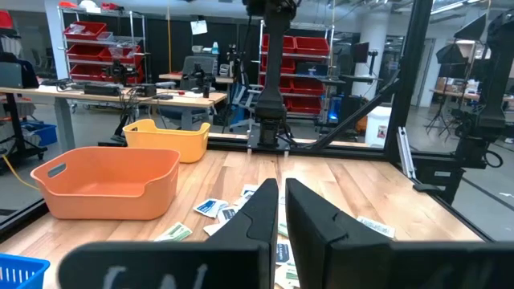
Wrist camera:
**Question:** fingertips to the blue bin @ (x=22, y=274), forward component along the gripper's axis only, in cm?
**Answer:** about 10.0 cm

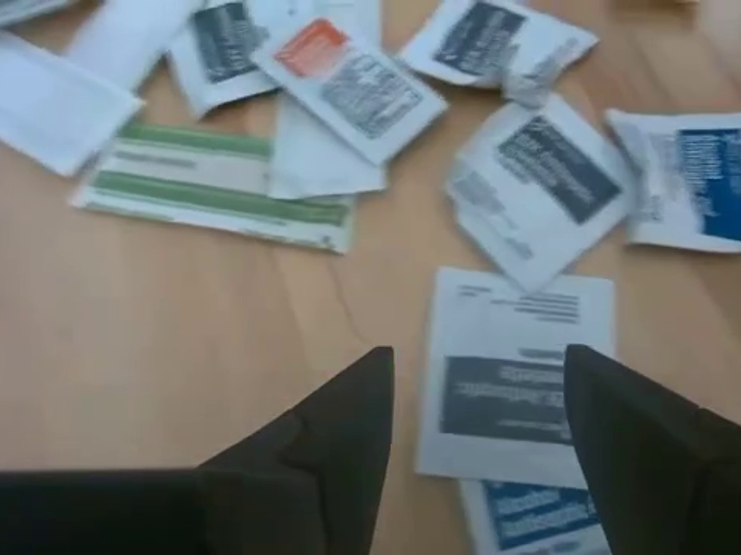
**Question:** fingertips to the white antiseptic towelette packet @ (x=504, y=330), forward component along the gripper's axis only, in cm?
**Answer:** about 2.7 cm

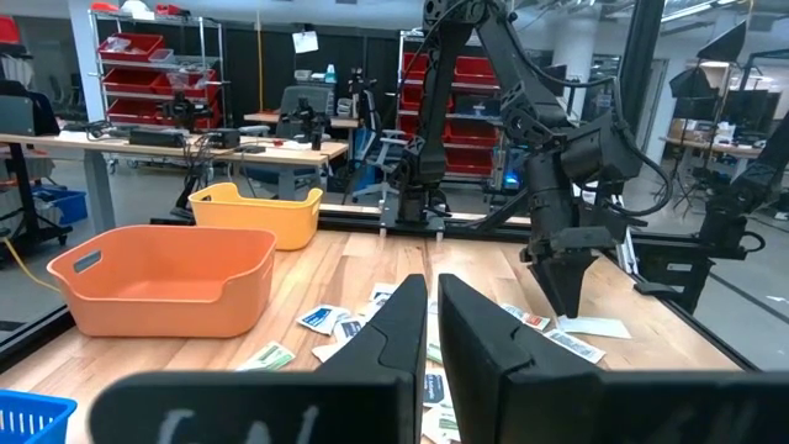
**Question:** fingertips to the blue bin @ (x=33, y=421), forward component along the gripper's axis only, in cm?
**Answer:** about 10.0 cm

